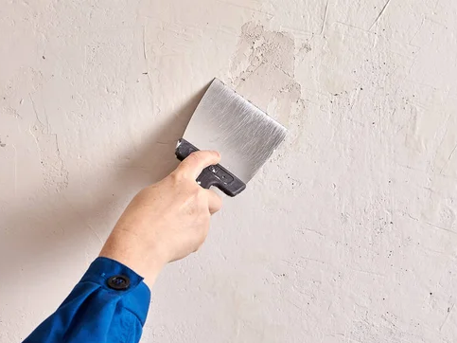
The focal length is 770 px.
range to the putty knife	91.0 centimeters
